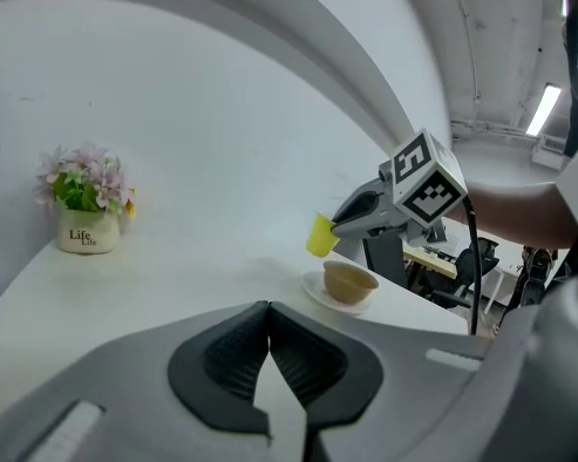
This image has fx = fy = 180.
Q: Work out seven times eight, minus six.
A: 50
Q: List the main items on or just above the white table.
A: Potted flowers, bowl, saucer, yellow cup
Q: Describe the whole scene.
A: A white table against a pale wall holds a pot of flowers on the left and a brownish bowl on a white saucer on the right. A hand-held gripper with black-and-white markers holds a small yellow cup above the bowl, while another gripper's dark jaws show in the foreground. An office-like area with a black chair is visible in the background on the right.
Q: Identify the one closer to the camera: the yellow cup near (320, 235) or the spot at (378, 107).
A: The yellow cup near (320, 235) is closer to the camera.
Q: What's farther from the viewpoint: the spot at (375, 242) or the spot at (138, 265)?
A: That would be the spot at (375, 242).
Q: The white saucer near (318, 292) — depth (centimetres)?
A: 33.9 centimeters.
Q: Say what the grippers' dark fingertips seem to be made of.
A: Black rubber or soft plastic
